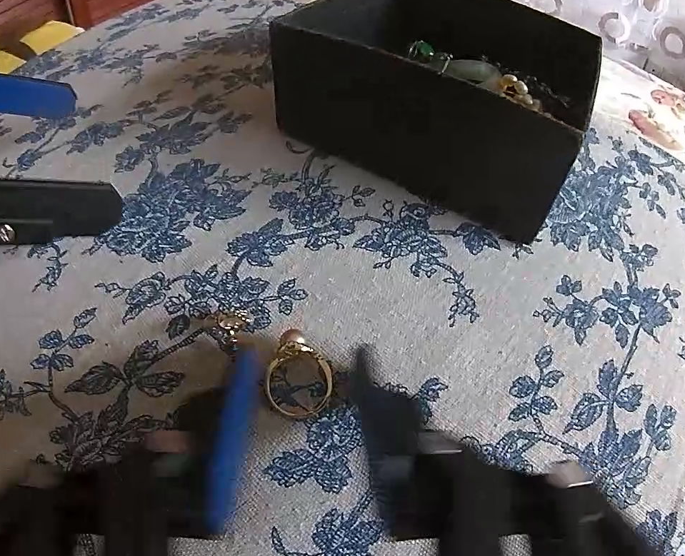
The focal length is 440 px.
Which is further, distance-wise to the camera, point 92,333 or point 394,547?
point 92,333

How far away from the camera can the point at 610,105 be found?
82.3 centimetres

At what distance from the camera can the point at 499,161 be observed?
0.145 meters

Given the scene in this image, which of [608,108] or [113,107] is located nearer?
[113,107]

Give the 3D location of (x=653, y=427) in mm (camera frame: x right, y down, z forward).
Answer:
(112, 55, 122)

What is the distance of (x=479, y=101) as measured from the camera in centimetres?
13.3

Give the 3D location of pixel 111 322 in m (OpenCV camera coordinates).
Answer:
(-0.079, 0.016, 0.136)

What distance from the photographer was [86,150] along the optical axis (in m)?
0.190

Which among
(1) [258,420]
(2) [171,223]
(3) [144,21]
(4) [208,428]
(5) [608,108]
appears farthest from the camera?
(5) [608,108]

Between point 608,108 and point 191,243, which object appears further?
point 608,108

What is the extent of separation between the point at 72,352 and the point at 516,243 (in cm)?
17.0

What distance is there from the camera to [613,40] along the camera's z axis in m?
1.461

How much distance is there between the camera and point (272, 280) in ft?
0.496

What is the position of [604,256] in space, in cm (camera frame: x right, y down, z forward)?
(11.4, -0.7, 16.6)

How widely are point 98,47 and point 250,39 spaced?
12.4 centimetres

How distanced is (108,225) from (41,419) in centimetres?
6.8

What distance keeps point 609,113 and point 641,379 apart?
917 mm

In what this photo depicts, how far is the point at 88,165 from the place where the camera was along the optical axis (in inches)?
7.18

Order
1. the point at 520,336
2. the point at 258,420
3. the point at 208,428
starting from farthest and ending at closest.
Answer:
1. the point at 520,336
2. the point at 258,420
3. the point at 208,428

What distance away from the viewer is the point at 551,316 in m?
0.148

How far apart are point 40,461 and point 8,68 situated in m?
0.596

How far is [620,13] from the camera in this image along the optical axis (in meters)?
1.359

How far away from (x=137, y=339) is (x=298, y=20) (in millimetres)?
145
